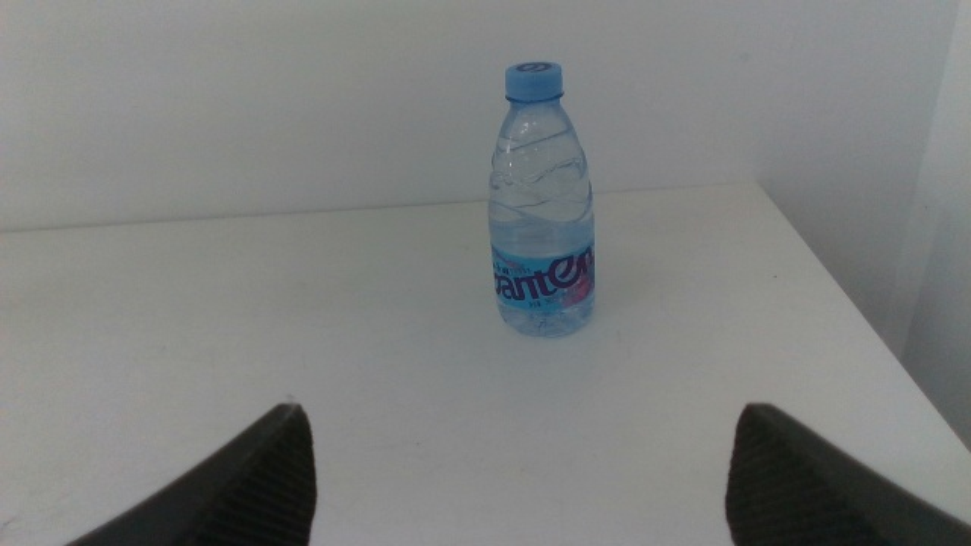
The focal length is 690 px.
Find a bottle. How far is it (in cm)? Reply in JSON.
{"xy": [540, 196], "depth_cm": 39.2}
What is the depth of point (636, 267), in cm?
51.3
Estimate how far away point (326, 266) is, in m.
0.56
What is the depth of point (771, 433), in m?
0.10
